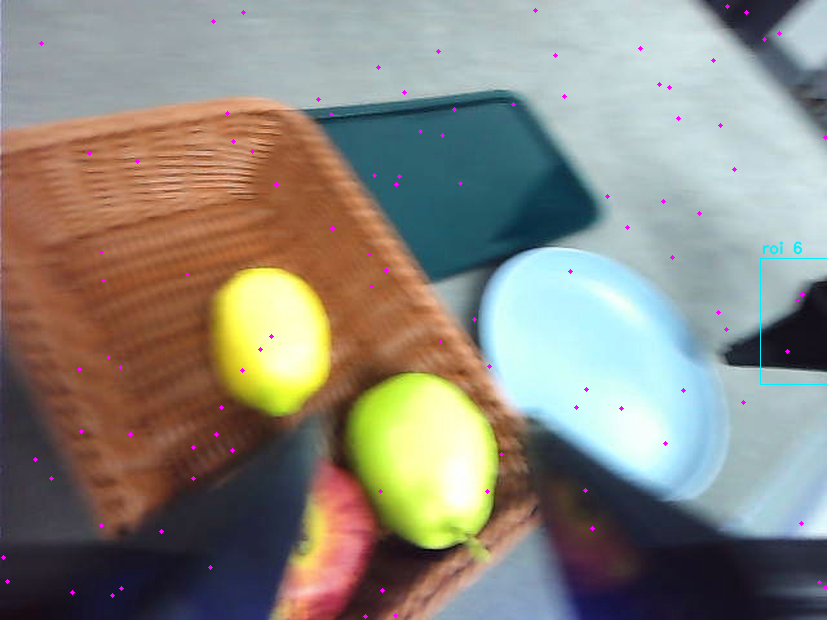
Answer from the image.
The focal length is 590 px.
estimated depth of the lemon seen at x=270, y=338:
290 mm
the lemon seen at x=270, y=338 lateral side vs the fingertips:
left
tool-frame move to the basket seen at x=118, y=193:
174 mm left / 17 mm up / 223 mm forward
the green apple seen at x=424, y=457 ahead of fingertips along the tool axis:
114 mm
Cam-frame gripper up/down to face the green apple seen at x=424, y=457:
down
